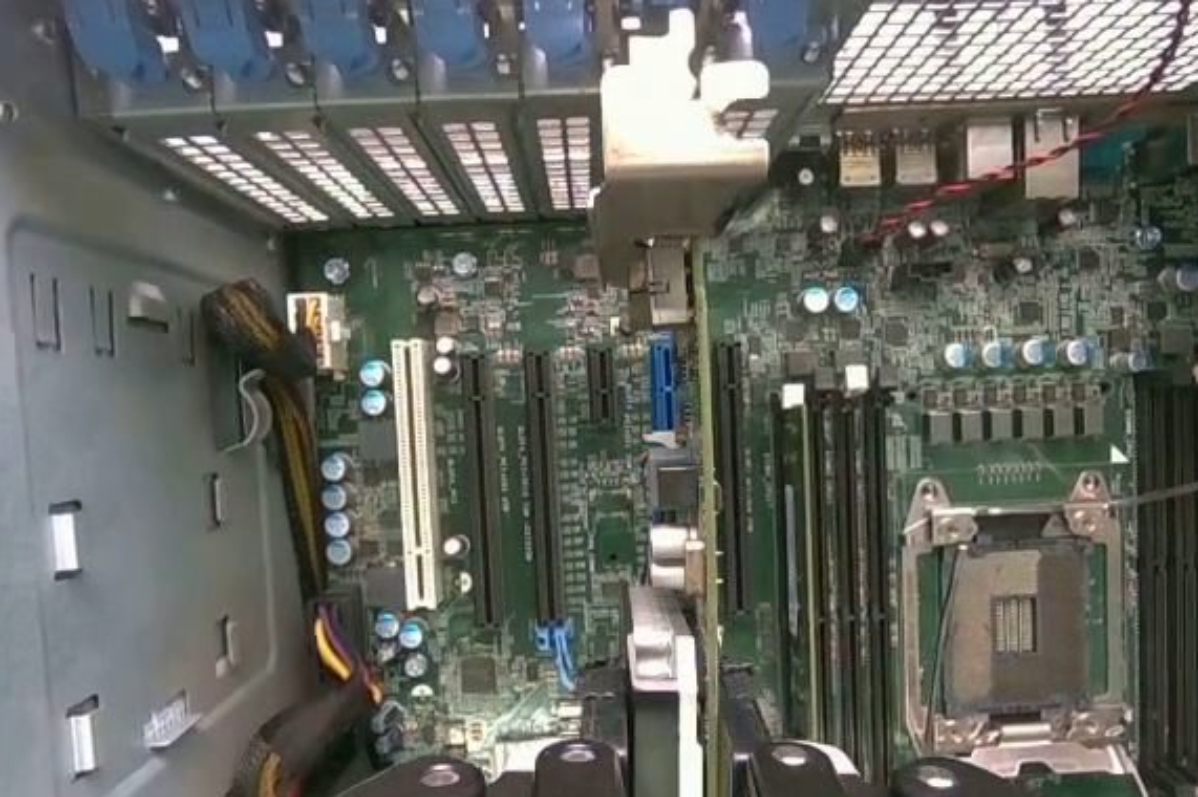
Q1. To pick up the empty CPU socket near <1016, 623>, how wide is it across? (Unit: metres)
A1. 0.076 m

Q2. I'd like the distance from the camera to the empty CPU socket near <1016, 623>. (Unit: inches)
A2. 11.0 in

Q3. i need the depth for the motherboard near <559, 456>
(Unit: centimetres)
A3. 27.3 cm

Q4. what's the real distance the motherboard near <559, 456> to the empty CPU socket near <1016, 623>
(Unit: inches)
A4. 6.5 in

